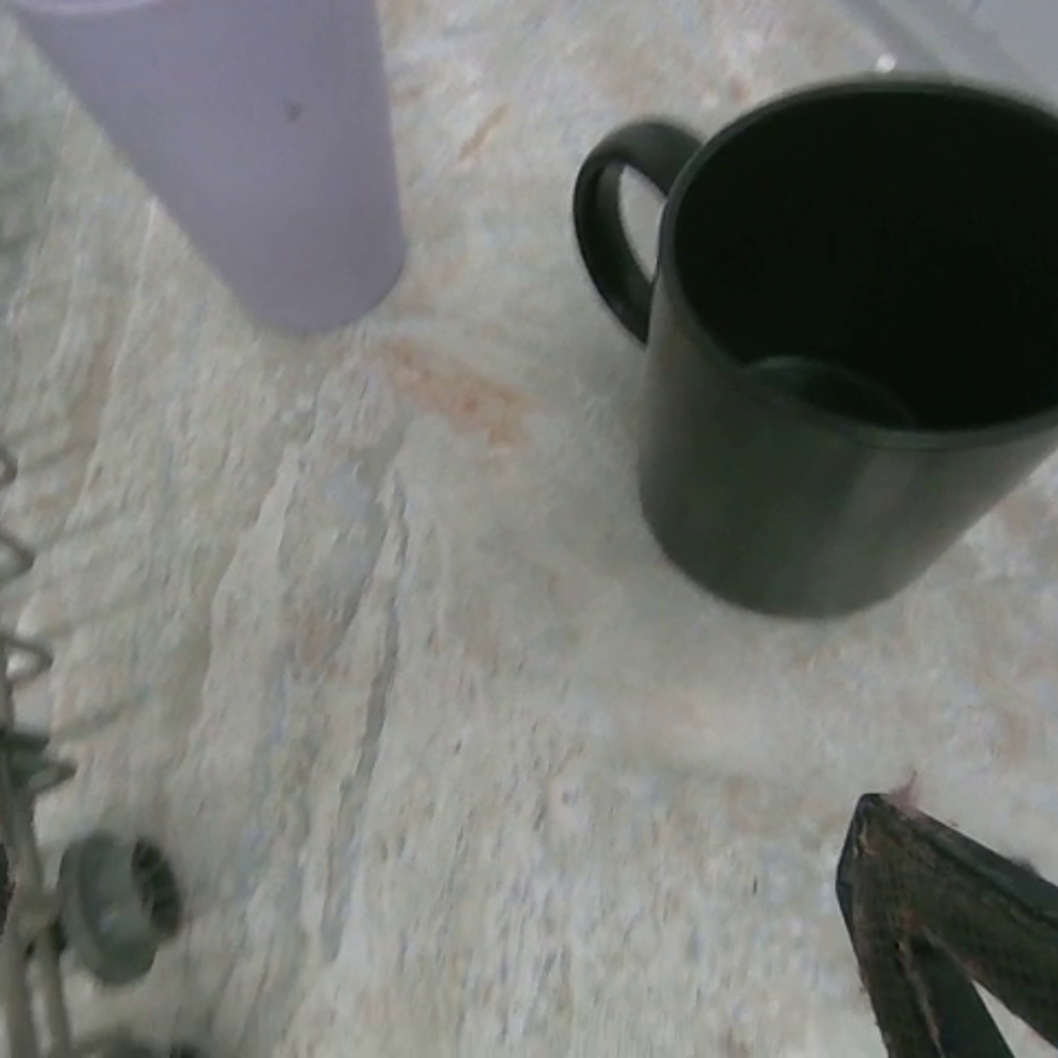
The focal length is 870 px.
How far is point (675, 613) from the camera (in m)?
0.227
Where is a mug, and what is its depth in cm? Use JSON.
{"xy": [858, 353], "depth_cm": 22.8}
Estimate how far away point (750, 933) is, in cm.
19.5
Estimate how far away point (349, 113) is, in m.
0.212
